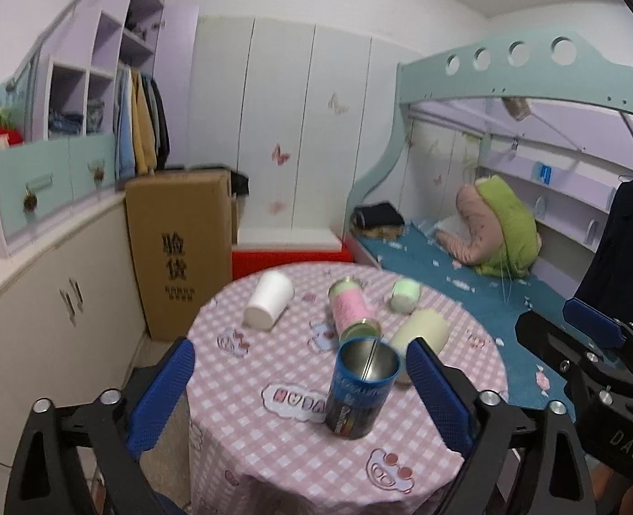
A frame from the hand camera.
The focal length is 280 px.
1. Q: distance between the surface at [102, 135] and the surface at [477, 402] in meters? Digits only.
1.314
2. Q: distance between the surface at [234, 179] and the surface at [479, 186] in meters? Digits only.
1.529
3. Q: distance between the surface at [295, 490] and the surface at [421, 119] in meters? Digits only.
2.134
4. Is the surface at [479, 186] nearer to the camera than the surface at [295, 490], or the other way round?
surface at [295, 490]
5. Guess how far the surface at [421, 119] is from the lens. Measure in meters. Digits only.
1.751
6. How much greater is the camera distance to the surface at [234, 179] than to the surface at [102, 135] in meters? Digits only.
0.676
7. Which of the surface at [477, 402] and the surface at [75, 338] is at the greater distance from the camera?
surface at [75, 338]
